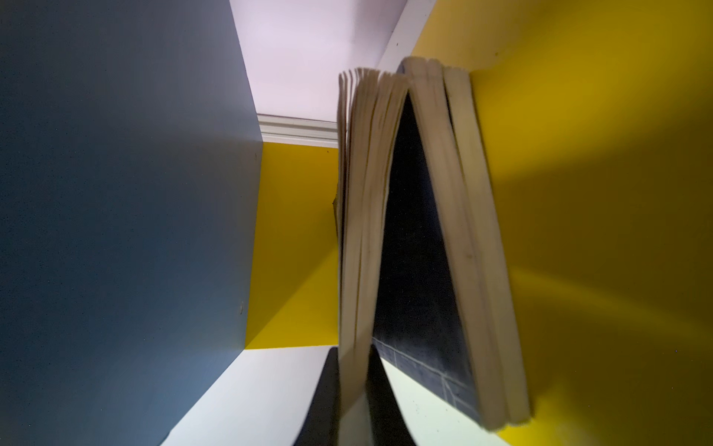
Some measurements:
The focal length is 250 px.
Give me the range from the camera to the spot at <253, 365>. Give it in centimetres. Depth: 53 cm.
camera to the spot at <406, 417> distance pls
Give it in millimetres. Close to 183 mm.
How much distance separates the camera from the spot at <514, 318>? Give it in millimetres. 89 mm or so.
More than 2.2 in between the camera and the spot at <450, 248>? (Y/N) Y
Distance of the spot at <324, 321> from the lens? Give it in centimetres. 26 cm, roughly.
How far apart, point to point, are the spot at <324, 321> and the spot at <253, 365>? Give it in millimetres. Roughly 378 mm.
